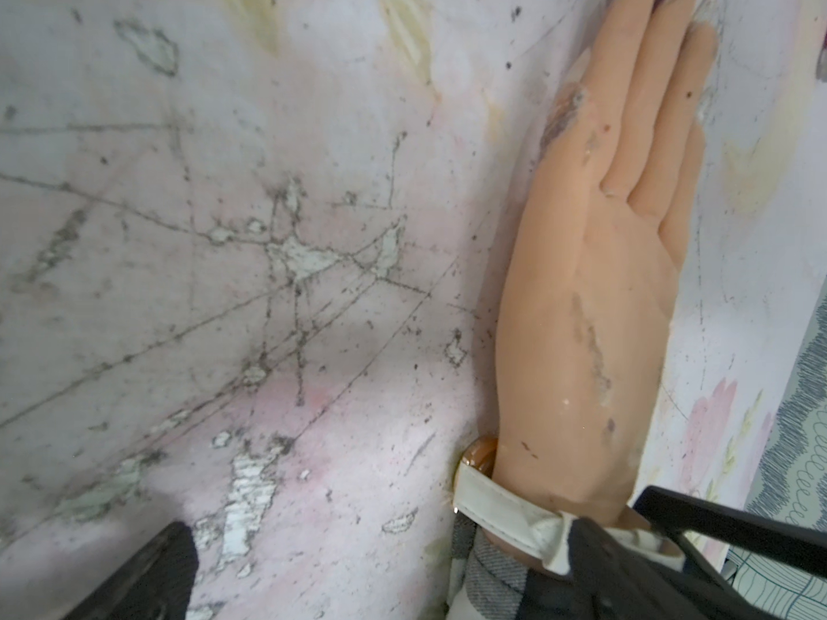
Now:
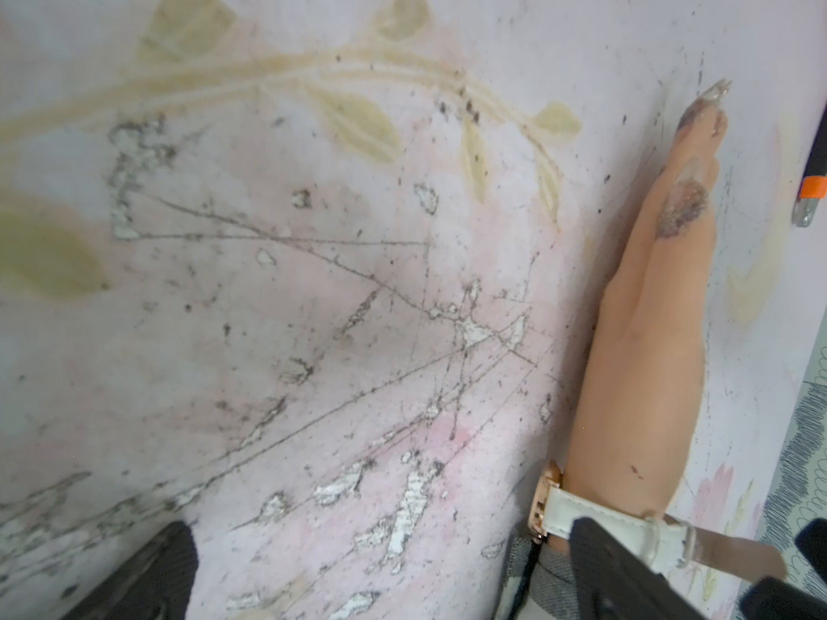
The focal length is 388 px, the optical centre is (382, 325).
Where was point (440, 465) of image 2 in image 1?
[286, 440]
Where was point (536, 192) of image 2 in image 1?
[383, 35]
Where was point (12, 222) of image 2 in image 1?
out of view
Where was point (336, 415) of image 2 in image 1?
[63, 402]
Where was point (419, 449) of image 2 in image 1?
[244, 426]
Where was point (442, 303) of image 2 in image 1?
[233, 219]
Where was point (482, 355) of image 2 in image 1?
[328, 289]
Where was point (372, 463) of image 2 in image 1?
[158, 456]
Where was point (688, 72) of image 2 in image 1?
out of view
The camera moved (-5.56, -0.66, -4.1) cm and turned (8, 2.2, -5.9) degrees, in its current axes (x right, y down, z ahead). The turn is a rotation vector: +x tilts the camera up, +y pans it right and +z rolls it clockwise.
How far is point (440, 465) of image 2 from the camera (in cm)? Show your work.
Same point in image 1: (286, 440)
Lens distortion: small, but non-square pixels can throw off triangulation
Depth by eye: about 14.3 cm
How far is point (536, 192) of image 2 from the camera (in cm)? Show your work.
Same point in image 1: (383, 35)
Lens distortion: small, but non-square pixels can throw off triangulation
Depth by eye: about 14.7 cm
